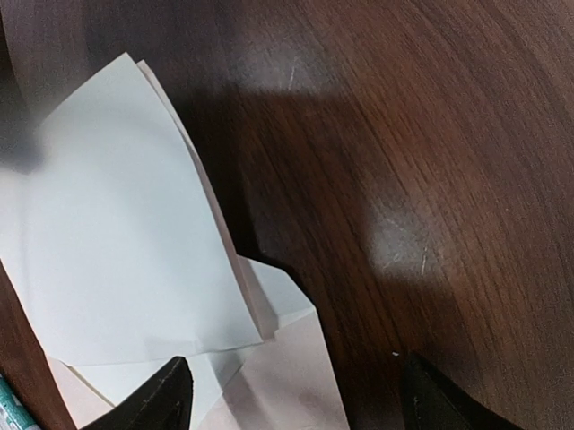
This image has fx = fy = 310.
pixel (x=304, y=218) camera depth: 0.103 meters
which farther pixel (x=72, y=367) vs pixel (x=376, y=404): pixel (x=72, y=367)
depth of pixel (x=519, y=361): 0.085 meters
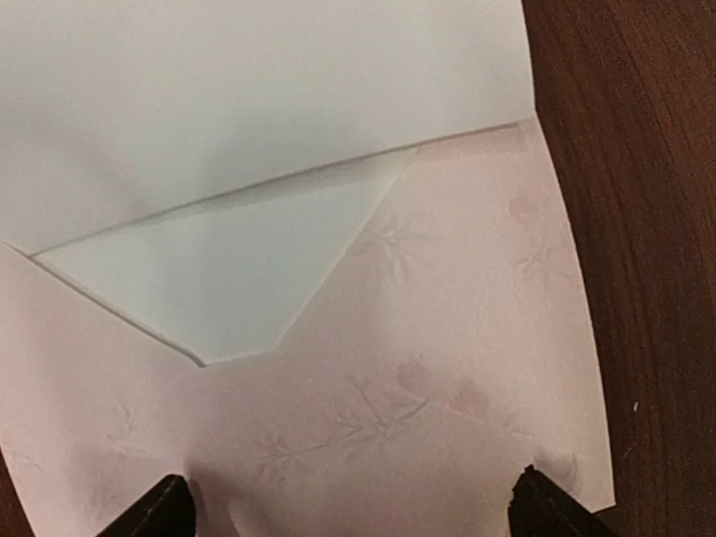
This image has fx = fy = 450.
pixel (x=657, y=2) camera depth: 0.101 meters
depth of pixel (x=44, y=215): 0.096 meters
